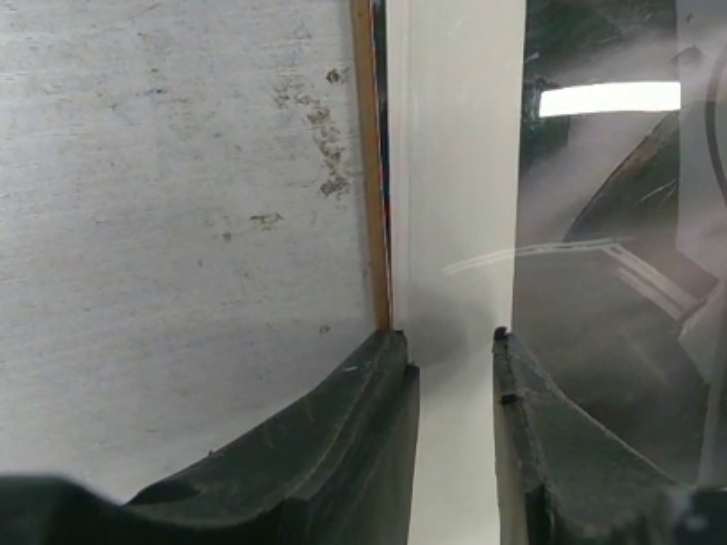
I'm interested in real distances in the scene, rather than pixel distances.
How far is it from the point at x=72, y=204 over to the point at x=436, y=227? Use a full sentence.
Going straight from the point at x=72, y=204 to the point at x=436, y=227 covers 0.062 meters.
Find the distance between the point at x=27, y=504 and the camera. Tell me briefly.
The point at x=27, y=504 sits 0.036 meters from the camera.
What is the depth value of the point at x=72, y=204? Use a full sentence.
The point at x=72, y=204 lies at roughly 0.128 meters from the camera.
